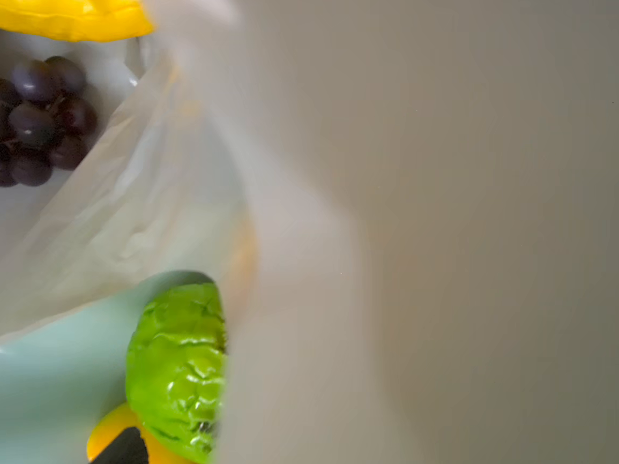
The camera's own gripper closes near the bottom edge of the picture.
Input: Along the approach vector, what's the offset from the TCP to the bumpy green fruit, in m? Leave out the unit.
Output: 0.044
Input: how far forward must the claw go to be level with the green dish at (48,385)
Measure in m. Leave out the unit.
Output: 0.055
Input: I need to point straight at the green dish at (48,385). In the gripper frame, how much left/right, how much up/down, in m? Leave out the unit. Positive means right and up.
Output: [-0.110, -0.038]
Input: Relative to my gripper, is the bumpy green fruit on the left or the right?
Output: left
